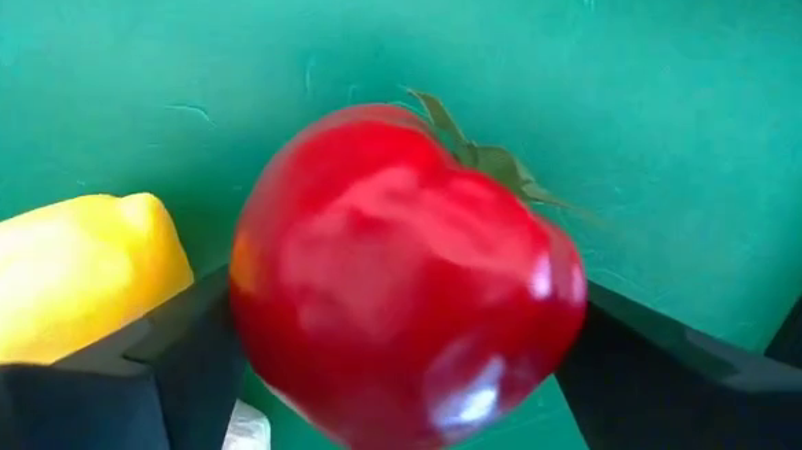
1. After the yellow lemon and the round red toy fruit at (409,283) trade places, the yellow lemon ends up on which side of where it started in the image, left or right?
right
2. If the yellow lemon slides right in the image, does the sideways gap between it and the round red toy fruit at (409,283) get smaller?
yes
